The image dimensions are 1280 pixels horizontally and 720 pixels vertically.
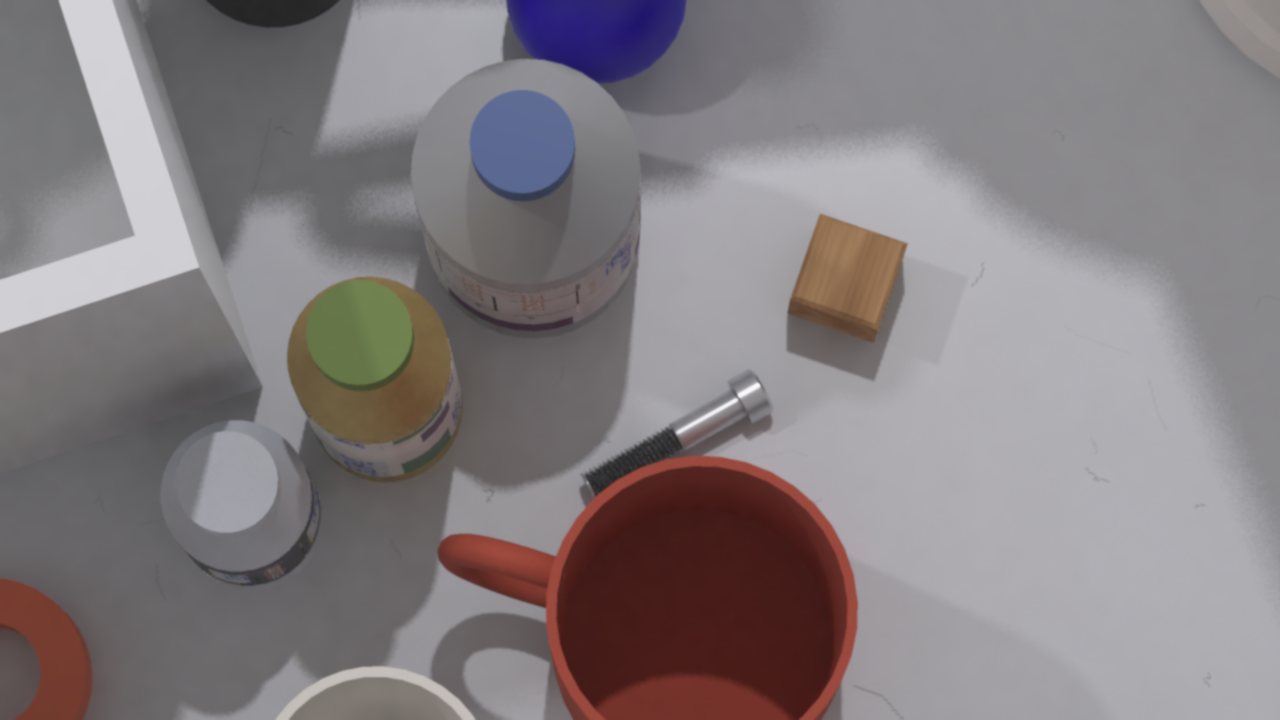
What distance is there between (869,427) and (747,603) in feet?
0.223

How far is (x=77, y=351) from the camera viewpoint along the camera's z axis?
1342mm

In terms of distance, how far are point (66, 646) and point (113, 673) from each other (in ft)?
0.078

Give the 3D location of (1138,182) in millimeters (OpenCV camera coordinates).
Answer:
(157, -56, 1510)

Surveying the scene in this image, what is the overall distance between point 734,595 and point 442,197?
0.175 meters

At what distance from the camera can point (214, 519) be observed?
1.399 meters

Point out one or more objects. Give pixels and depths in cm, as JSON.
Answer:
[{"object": "block", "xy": [846, 278], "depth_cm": 147.6}]

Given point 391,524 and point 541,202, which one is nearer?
point 541,202

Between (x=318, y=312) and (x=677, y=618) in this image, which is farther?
(x=677, y=618)

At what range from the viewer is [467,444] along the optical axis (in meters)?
1.497

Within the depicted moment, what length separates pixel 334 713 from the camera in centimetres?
142.5

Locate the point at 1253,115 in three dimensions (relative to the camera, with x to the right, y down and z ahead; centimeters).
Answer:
(19.4, -7.7, 151.3)

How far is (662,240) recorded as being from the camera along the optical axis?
4.944 ft

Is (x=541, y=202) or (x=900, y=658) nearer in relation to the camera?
(x=541, y=202)

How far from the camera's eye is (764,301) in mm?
1504

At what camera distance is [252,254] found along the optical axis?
1.506 meters

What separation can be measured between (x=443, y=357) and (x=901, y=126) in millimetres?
199

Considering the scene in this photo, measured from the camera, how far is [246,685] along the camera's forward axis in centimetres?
148.6
